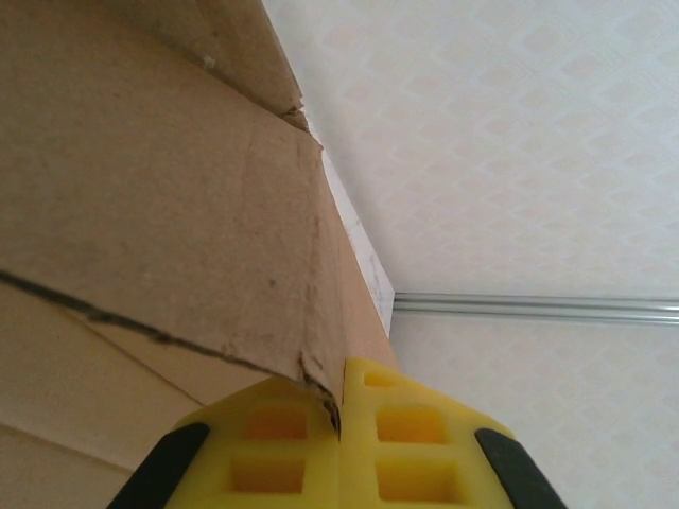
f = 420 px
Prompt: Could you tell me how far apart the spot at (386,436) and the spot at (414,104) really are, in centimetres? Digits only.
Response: 42.4

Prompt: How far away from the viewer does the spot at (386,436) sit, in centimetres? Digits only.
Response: 7.1

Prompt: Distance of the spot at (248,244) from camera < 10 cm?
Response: Yes

